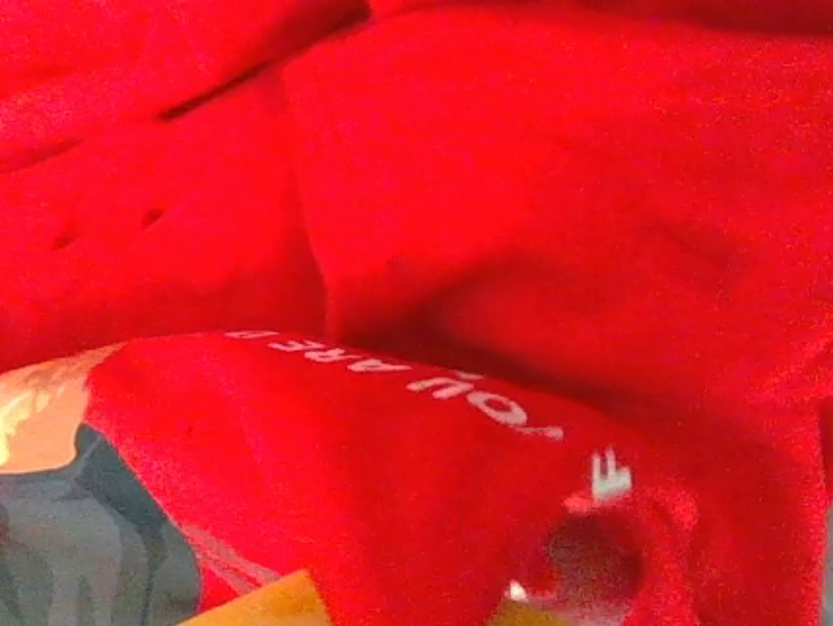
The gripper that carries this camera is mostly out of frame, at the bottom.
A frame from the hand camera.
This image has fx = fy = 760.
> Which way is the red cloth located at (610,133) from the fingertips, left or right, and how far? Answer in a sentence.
The side offset from the fingertips to the red cloth located at (610,133) works out to 0.031 metres right.
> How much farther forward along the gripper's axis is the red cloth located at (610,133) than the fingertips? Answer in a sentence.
Only counting the approach direction, the red cloth located at (610,133) is forward of the fingertip plane by 0.034 metres.
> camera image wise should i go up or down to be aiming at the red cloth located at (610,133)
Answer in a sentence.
Going by the hand-eye camera, the hand must shift toward the red cloth located at (610,133) up.
